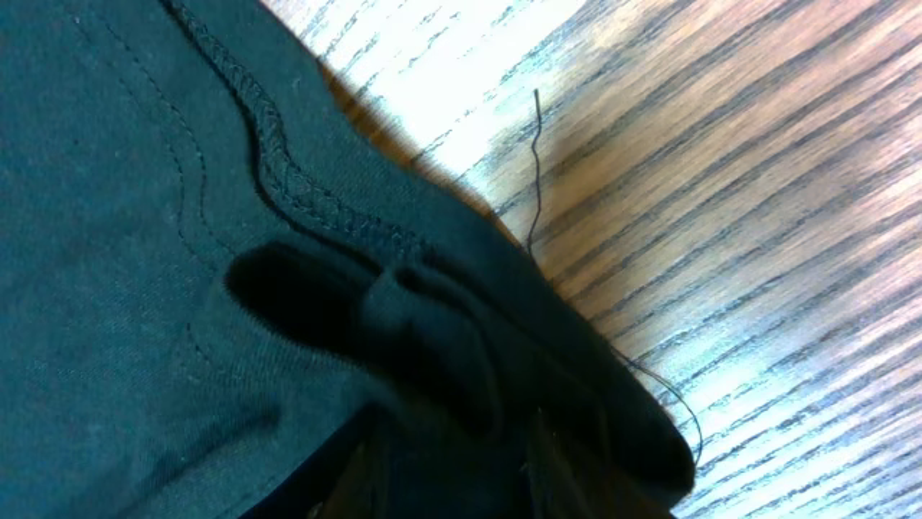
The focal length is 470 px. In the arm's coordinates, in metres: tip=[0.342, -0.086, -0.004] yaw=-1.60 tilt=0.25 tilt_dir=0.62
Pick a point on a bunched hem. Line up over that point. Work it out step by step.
Bunched hem: pixel (447, 325)
Spot straight below the gripper: (455, 429)
Error right in the image ≈ -0.002 m
Error up in the image ≈ 0.022 m
Image right, in the arm's axes = (cos(yaw), sin(yaw)) = (cos(-1.60), sin(-1.60)) = (-0.029, -1.000)
Image up, in the arm's axes = (-sin(yaw), cos(yaw)) = (1.000, -0.029)
Move = error right * image right + error up * image up = -0.002 * (-0.029, -1.000) + 0.022 * (1.000, -0.029) = (0.022, 0.001) m
Target = tip + move = (0.342, -0.086) + (0.022, 0.001) = (0.364, -0.085) m
Distance to move = sqrt(0.022^2 + 0.001^2) = 0.022 m
Already lined up (within 0.02 m)? 0.022 >= 0.02, so no
